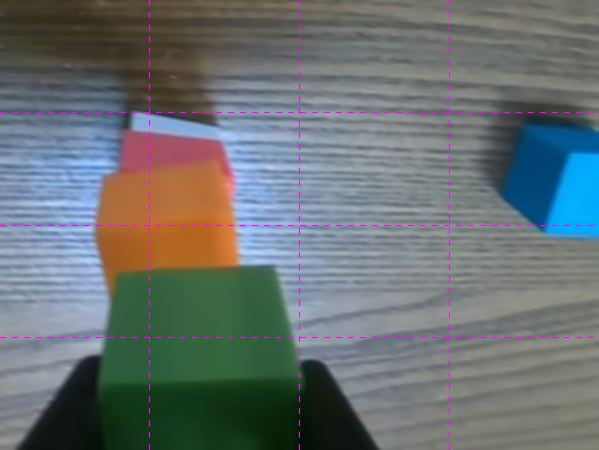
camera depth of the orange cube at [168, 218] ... 4.7 inches.
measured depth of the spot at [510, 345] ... 9.9 inches.
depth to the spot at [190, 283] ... 3.9 inches.
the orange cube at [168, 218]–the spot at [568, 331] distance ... 7.3 inches.
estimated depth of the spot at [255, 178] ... 7.9 inches.
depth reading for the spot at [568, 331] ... 10.0 inches.
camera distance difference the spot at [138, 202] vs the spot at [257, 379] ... 1.6 inches.
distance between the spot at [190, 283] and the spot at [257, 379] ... 0.9 inches.
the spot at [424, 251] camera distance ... 8.9 inches.
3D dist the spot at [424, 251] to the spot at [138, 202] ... 4.9 inches.
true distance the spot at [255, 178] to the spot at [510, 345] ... 4.7 inches.
